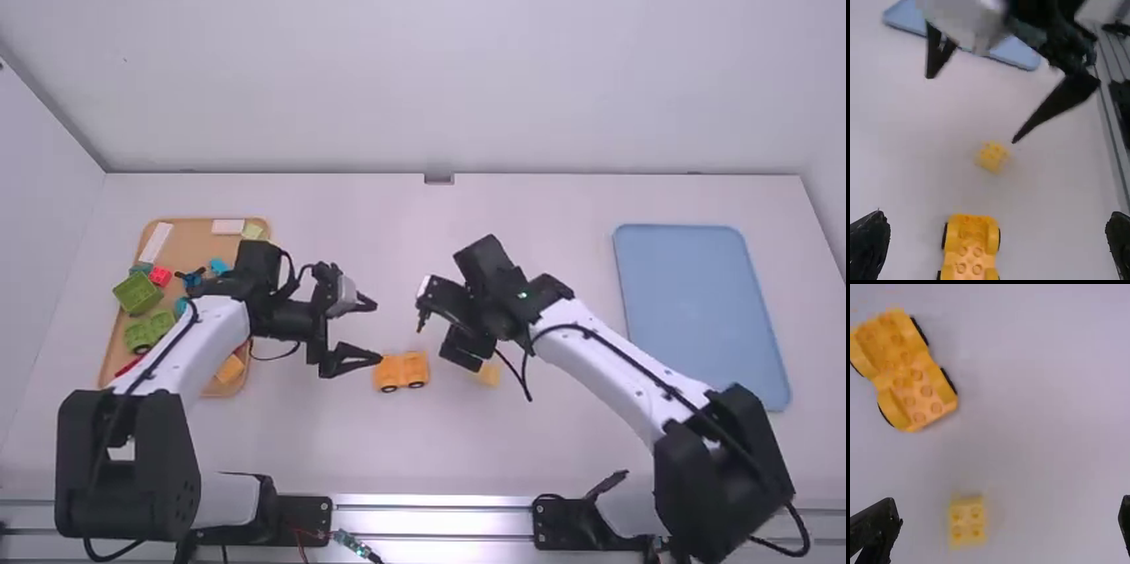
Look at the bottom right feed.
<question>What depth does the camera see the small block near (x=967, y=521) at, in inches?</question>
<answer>7.8 in.</answer>
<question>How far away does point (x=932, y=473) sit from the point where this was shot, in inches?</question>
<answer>8.5 in.</answer>
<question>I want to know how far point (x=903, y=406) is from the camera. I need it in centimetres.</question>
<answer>19.1 cm.</answer>
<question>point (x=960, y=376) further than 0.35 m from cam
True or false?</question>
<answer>False.</answer>
